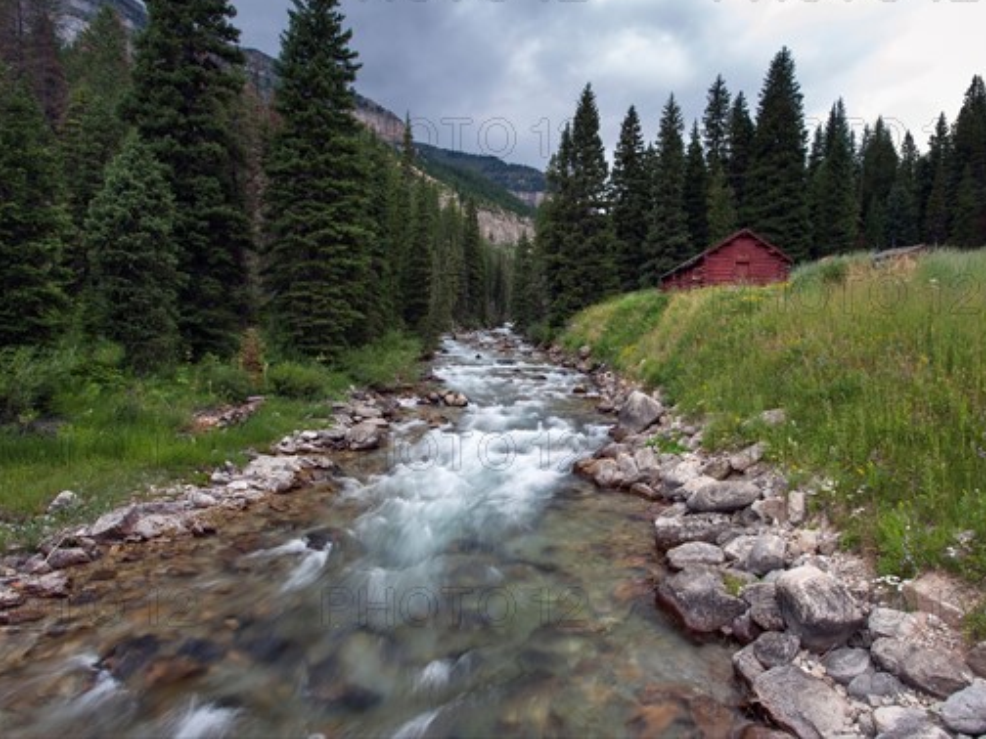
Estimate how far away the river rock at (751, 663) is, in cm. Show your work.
Edge pixels: (735, 652), (753, 684)
Physical span ≈ 32.6 cm
Apparent span = sqrt((753 - 735)^2 + (684 - 652)^2) = 37 px
Focal length ≈ 550 px
Distance from the camera = focal length * physical span / apparent span = 550 * 32.6 / 37 = 484.6 cm
